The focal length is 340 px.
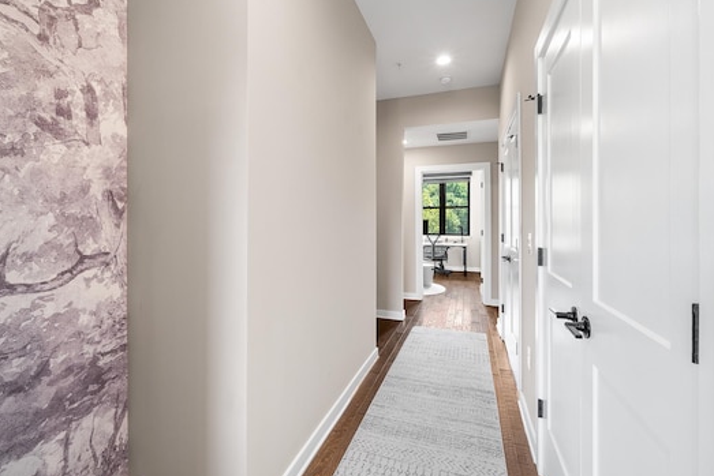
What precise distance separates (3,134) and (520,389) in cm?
292

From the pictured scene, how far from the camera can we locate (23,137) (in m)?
1.07

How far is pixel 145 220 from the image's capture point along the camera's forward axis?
4.58ft

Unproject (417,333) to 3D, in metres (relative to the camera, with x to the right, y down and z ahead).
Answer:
(0.63, 1.02, 3.80)

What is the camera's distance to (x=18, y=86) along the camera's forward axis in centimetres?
105

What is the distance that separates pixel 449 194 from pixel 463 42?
583 centimetres

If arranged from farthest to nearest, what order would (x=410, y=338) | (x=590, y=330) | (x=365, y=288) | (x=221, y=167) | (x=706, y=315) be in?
(x=410, y=338)
(x=365, y=288)
(x=221, y=167)
(x=590, y=330)
(x=706, y=315)

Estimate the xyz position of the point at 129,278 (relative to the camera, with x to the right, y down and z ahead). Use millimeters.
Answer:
(-987, 173, 1443)

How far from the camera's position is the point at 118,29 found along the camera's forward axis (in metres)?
1.35

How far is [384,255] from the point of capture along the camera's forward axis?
4417mm

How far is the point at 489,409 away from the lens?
92.5 inches

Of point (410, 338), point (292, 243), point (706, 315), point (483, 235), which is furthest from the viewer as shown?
point (483, 235)

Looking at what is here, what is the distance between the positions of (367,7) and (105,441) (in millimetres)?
3025

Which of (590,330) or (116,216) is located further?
(116,216)

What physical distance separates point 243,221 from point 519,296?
6.68 feet

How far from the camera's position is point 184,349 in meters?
1.35

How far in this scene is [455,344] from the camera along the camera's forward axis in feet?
11.4

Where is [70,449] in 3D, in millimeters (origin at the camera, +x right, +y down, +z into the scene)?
(-1078, 788, 1281)

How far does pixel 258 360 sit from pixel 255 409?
0.18m

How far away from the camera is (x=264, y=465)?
142 centimetres

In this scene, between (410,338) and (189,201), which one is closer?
(189,201)

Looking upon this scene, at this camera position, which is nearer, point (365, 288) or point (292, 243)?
point (292, 243)

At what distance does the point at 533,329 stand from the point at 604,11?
154cm
